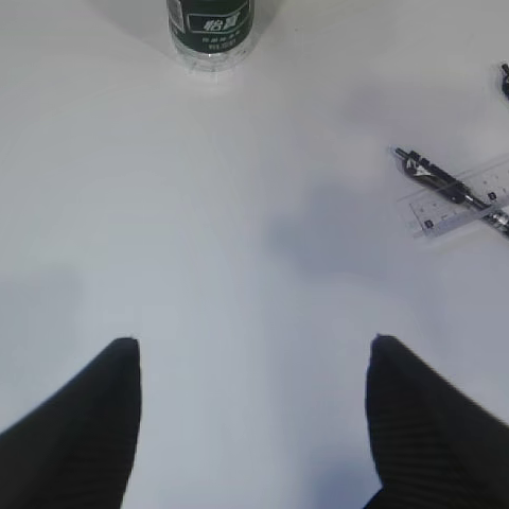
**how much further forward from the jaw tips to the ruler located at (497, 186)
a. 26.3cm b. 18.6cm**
a

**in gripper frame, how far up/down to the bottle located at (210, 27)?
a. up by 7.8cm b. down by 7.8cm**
a

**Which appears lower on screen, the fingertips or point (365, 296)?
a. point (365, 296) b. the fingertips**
b

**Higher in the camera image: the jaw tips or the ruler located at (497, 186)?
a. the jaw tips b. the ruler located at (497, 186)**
b

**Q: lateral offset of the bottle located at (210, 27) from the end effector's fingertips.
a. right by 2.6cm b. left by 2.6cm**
b

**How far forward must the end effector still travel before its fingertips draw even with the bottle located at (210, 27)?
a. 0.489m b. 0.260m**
b

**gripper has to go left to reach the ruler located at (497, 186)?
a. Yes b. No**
b

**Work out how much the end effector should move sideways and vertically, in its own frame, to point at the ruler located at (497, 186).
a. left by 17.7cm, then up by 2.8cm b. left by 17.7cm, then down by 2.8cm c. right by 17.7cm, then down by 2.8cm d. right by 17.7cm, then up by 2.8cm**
c

